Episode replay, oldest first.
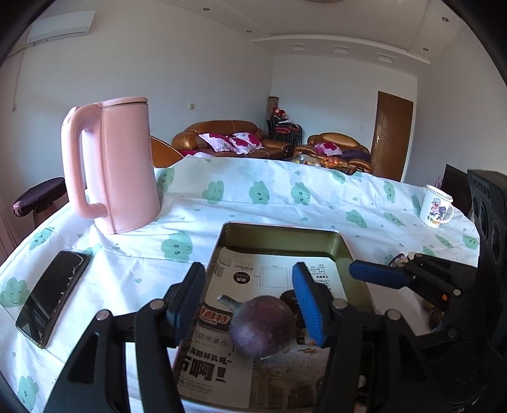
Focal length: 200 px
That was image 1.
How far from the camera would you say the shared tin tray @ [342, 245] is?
Approx. 21.6 cm.

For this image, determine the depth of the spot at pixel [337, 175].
Approx. 43.9 cm.

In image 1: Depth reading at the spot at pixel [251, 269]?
Approx. 23.0 cm.

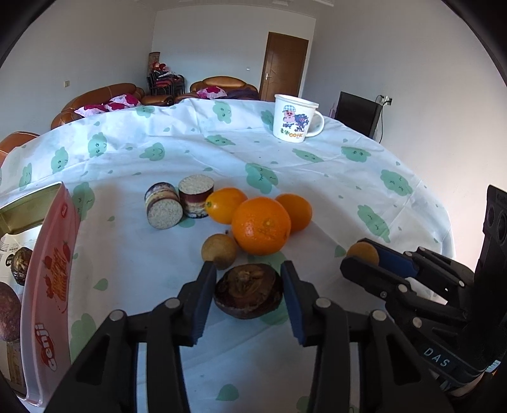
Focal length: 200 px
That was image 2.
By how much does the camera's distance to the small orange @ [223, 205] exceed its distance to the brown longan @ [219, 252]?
Approx. 2.7 cm.

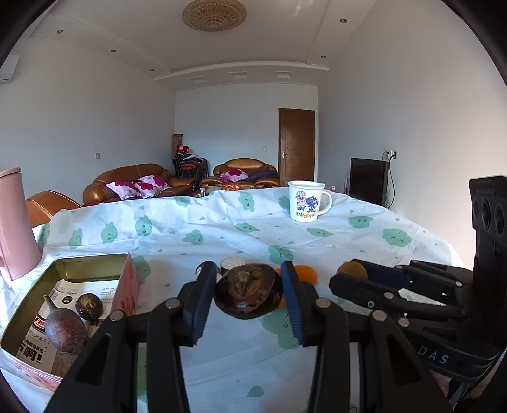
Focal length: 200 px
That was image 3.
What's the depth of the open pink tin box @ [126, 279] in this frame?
Approx. 18.8 cm.

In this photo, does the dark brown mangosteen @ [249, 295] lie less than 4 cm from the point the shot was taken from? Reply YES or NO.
NO.

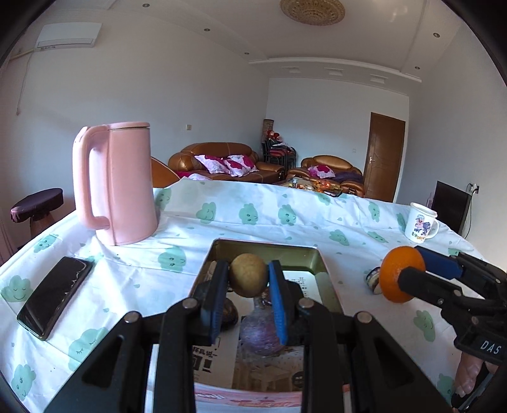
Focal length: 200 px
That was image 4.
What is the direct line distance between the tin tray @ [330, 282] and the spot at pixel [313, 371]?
Approx. 17.5 cm.

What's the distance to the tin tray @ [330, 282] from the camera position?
Approx. 19.9 cm.

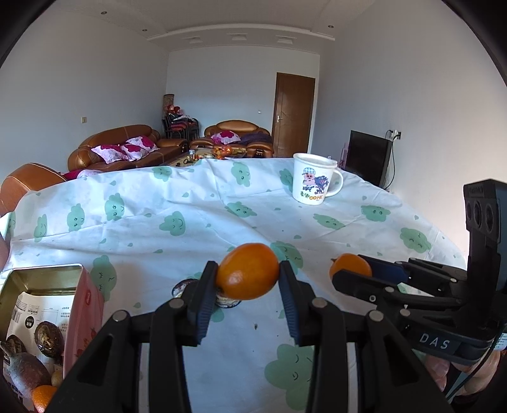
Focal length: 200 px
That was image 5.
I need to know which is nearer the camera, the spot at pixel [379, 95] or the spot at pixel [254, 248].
The spot at pixel [254, 248].

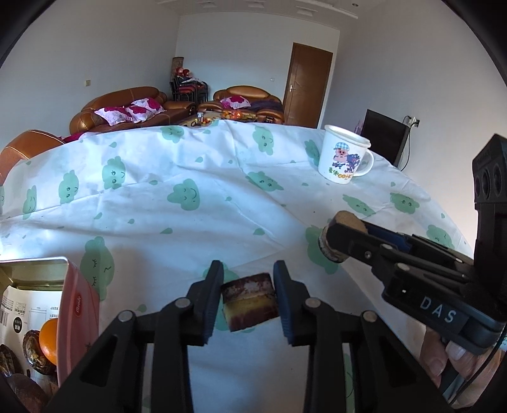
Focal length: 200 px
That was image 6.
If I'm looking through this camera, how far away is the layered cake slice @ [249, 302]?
Approx. 9.7 cm.

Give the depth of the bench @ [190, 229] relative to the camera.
Approx. 20.5 cm.

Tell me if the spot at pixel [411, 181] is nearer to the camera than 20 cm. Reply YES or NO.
NO.

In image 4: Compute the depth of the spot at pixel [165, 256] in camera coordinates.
Approx. 28.0 cm.

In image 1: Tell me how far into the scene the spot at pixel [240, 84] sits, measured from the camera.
Approx. 318.4 cm.

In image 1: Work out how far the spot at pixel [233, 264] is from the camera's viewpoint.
Approx. 23.3 cm.

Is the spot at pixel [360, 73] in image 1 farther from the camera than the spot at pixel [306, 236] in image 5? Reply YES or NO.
YES.

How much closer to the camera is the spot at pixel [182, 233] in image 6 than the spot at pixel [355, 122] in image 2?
124.4 cm.

